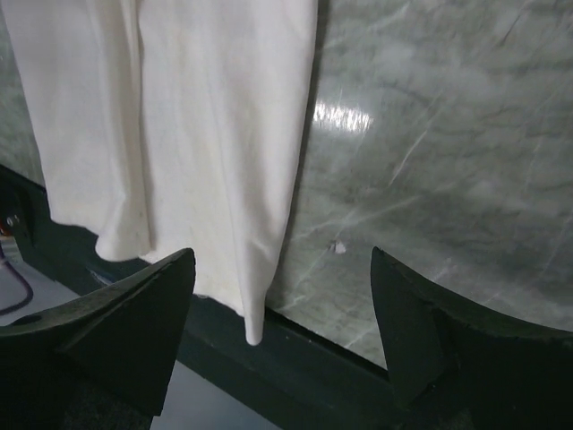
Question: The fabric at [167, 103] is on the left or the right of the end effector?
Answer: left

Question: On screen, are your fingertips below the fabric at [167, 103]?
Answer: Yes.

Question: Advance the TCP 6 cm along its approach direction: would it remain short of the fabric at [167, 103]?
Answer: Yes.

